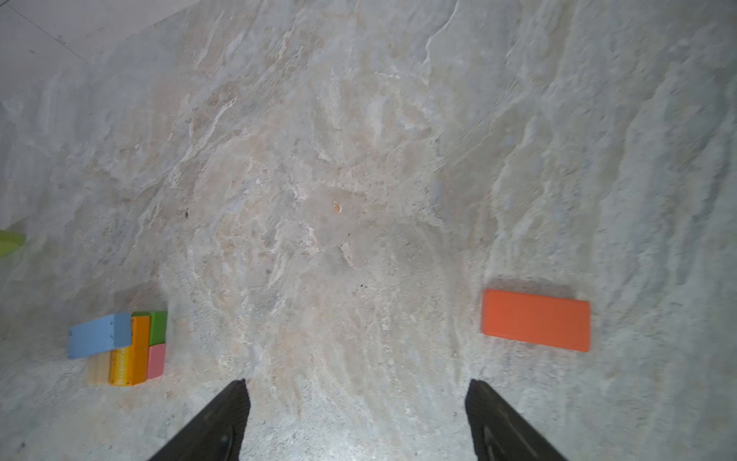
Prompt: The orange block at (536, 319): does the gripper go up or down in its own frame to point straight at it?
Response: down

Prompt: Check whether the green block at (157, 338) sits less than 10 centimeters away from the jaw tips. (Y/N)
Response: N

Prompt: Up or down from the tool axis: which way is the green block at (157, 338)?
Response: down

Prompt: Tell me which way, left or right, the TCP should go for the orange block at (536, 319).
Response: right

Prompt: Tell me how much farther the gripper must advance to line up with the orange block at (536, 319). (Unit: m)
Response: 0.070 meters

